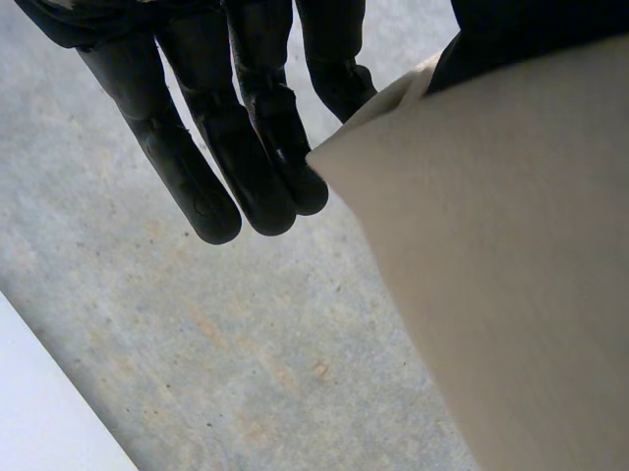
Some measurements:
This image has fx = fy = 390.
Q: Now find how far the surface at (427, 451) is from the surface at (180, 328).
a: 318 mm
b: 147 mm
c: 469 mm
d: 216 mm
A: c: 469 mm
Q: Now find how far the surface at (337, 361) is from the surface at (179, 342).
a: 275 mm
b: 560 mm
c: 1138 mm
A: a: 275 mm
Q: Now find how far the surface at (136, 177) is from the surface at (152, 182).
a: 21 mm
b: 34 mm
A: b: 34 mm
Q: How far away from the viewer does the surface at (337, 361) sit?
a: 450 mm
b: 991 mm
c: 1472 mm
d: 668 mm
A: d: 668 mm
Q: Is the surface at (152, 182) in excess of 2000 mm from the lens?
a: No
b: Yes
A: a: No
